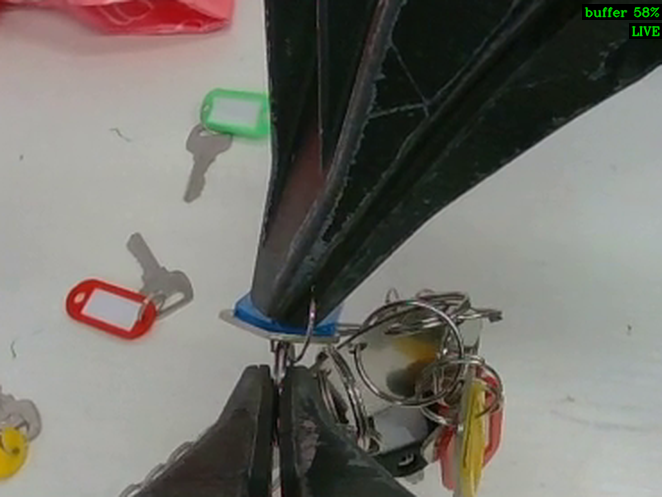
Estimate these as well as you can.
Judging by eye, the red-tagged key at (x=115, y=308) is thirty-two centimetres from the camera.
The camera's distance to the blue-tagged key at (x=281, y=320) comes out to thirteen centimetres.
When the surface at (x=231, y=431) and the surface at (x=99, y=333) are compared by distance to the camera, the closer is the surface at (x=231, y=431).
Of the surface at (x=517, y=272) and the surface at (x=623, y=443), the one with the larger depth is the surface at (x=517, y=272).
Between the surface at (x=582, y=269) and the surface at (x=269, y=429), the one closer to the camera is the surface at (x=269, y=429).
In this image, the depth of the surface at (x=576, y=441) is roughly twenty-six centimetres.
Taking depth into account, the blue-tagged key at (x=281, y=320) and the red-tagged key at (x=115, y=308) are twenty centimetres apart.
